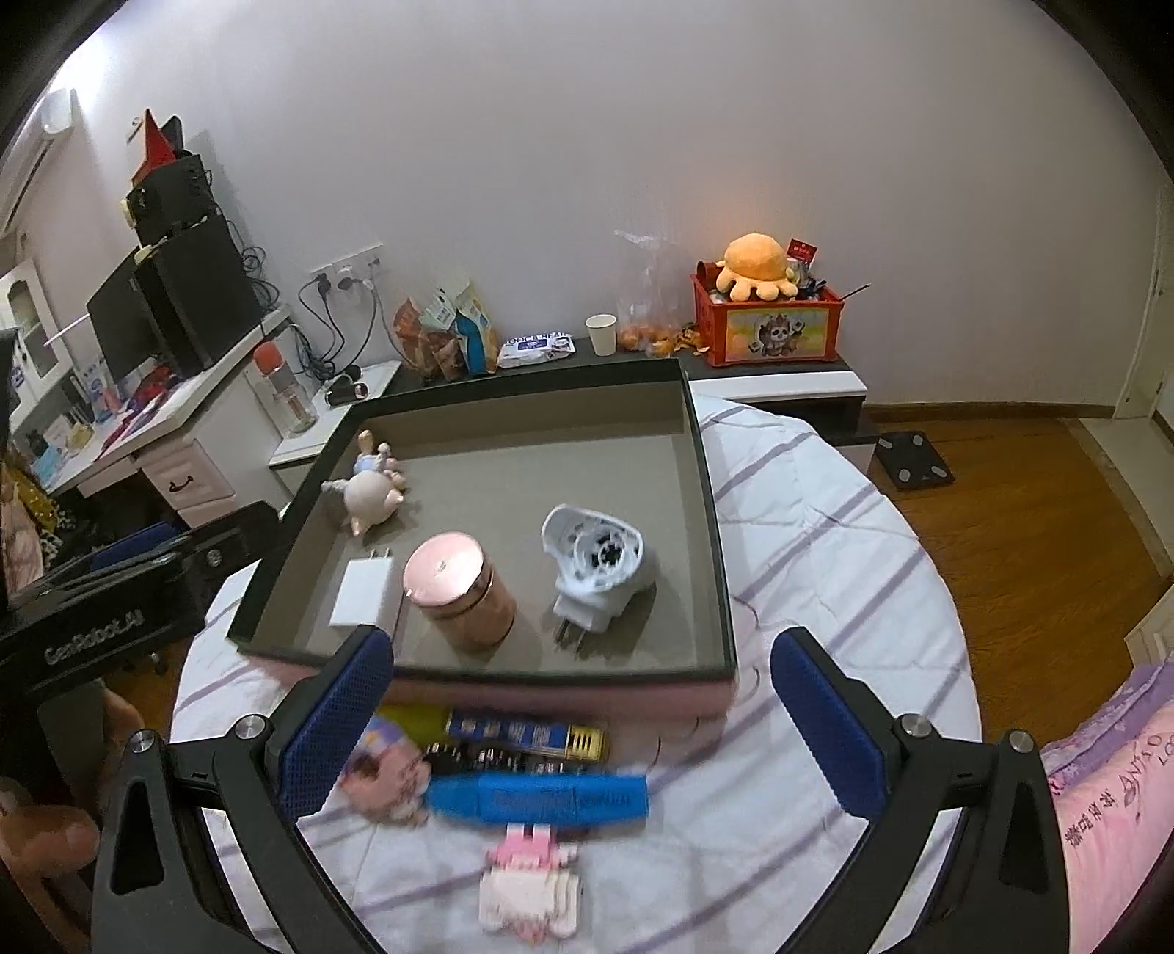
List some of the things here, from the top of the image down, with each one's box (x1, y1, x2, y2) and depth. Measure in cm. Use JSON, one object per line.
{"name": "orange octopus plush", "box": [715, 233, 798, 302], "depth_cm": 83.5}
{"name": "red storage box", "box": [693, 262, 843, 366], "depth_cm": 90.9}
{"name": "white paper cup", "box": [585, 314, 618, 357], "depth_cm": 103.3}
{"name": "clear plastic bottle", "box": [253, 341, 318, 433], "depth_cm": 88.4}
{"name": "white plush figurine", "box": [321, 430, 406, 536], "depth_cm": 30.7}
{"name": "black bathroom scale", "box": [875, 431, 955, 489], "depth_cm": 118.3}
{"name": "pink cylindrical jar", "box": [404, 532, 517, 646], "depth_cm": 21.6}
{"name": "white power charger", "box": [329, 550, 403, 636], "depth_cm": 25.5}
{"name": "pink white toy figure", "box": [340, 716, 431, 826], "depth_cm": 17.5}
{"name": "blue marker pen", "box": [426, 772, 649, 827], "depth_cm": 16.9}

